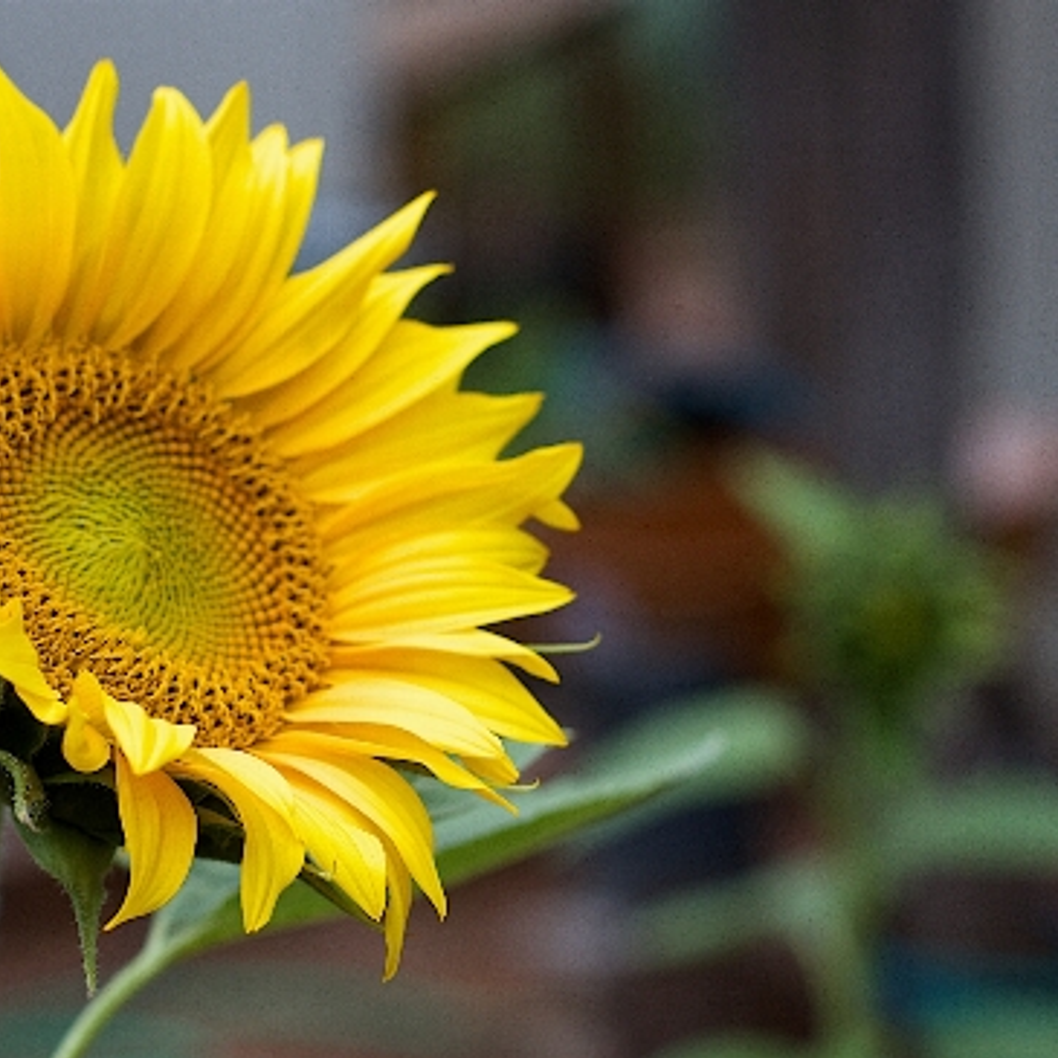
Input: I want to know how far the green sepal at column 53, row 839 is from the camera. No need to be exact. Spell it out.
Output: Four hundred sixteen millimetres.
